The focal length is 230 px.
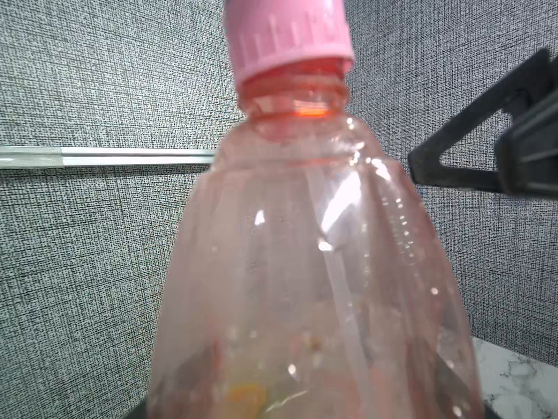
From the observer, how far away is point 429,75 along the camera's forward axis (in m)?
0.58

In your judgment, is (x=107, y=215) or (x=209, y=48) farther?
(x=209, y=48)

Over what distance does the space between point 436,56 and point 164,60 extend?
2.114 feet

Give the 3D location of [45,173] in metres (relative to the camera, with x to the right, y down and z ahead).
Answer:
(-0.371, -0.055, 0.424)

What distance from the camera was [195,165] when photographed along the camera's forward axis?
564 millimetres

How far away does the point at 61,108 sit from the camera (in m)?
0.43

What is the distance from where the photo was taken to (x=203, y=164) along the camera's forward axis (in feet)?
1.88

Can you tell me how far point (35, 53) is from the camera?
404 millimetres

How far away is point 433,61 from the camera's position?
1.860 feet

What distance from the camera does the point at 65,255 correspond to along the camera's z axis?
449mm

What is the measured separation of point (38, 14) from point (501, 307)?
3.433 feet

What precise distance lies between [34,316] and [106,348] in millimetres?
126

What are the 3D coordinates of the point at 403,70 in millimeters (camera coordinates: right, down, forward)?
(356, -371, 628)

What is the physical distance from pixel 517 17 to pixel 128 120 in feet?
2.68

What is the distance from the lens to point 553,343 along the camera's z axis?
444 mm

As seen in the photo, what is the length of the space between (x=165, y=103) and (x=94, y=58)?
115 mm

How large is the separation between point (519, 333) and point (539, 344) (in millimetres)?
38

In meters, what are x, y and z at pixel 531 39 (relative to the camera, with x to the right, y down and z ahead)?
(0.523, -0.331, 0.424)

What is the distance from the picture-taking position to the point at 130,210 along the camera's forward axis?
499mm
